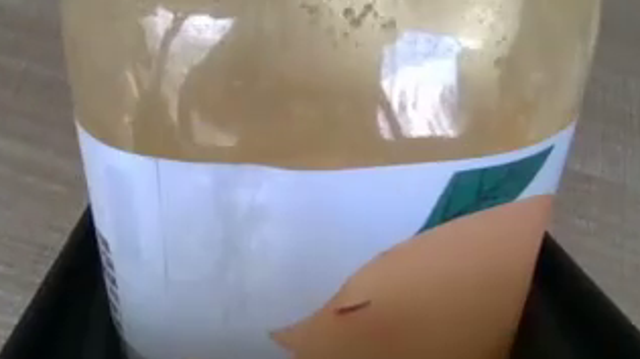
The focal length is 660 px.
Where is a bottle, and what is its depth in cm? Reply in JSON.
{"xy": [330, 21], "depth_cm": 6.3}
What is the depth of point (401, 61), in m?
0.06
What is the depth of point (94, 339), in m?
0.09
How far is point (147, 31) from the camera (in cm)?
6.7
